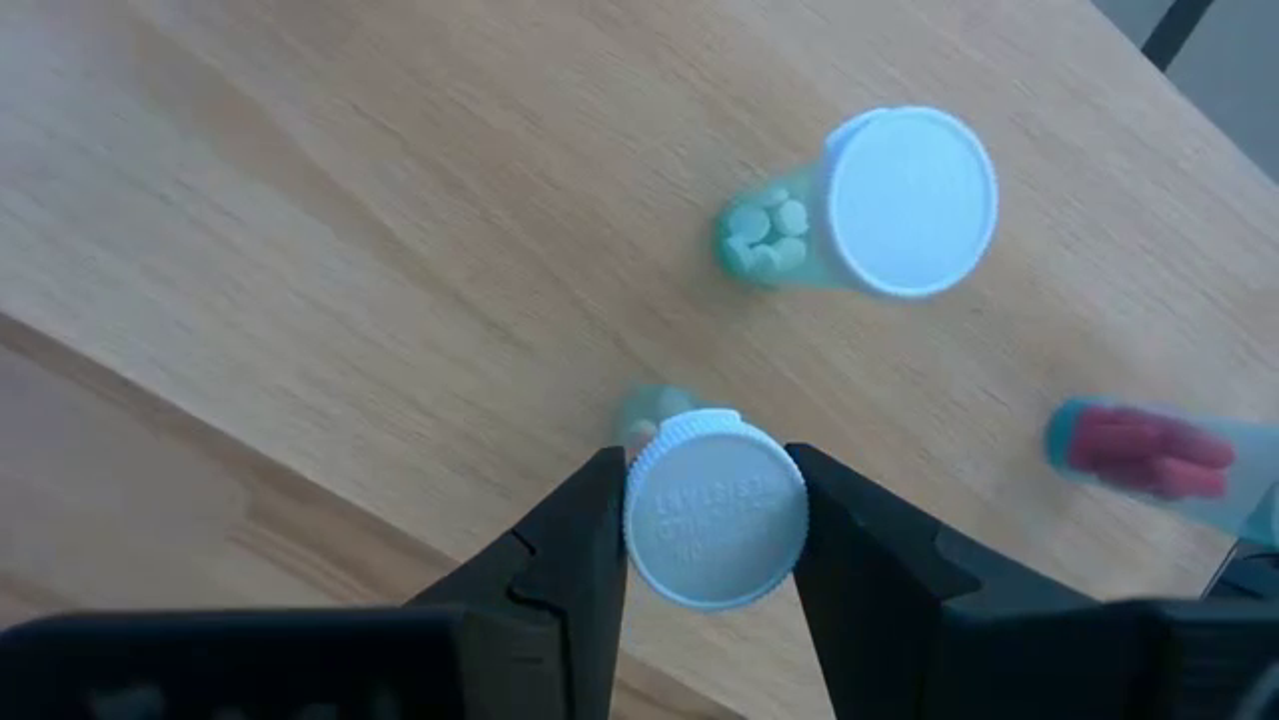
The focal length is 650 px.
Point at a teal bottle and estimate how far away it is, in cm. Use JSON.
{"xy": [716, 511], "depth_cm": 8.7}
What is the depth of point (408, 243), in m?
0.134
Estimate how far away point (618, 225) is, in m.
0.143
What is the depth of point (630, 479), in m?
0.088
